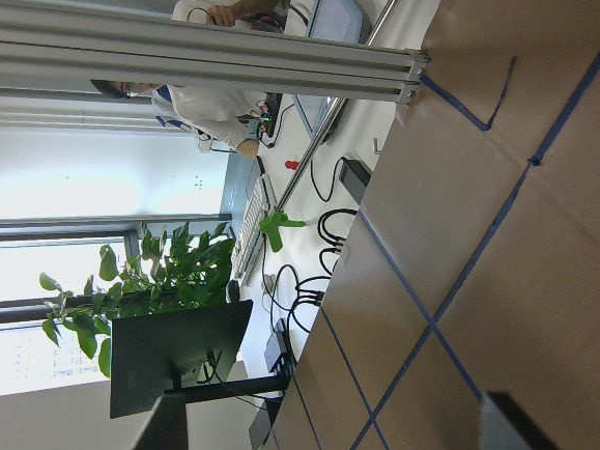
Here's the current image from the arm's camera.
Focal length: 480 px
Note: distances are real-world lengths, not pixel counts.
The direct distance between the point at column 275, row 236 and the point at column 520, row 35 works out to 0.768 m.
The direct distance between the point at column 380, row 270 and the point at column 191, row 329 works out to 0.544 m.
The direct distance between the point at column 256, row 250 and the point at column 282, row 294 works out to 0.225 m.
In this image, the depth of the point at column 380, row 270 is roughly 0.741 m.
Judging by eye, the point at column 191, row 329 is 1.098 m from the camera.
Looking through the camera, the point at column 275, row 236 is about 1.169 m away.
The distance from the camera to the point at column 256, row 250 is 1.489 m.
